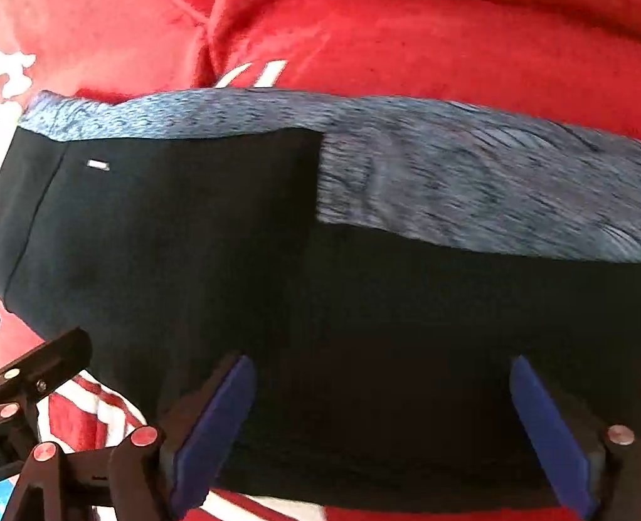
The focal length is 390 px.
Point (278, 506) is at a depth of 6.5 inches.
The red plush blanket @ (453, 14) is at a depth of 8.1 inches.
Point (516, 149) is at a depth of 5.6 inches.
